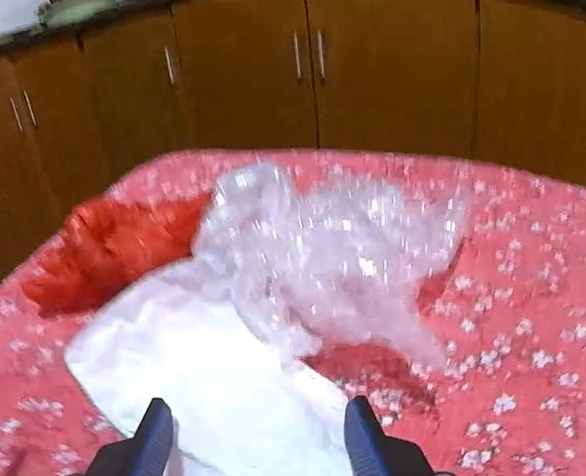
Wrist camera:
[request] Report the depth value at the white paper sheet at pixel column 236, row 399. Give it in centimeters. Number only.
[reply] 12.3
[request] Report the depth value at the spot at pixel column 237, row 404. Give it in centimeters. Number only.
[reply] 12.2
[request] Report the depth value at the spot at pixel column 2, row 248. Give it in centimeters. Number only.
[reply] 95.5
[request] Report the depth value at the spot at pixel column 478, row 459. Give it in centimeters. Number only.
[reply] 13.6
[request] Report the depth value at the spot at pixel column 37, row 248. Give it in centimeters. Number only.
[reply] 108.2
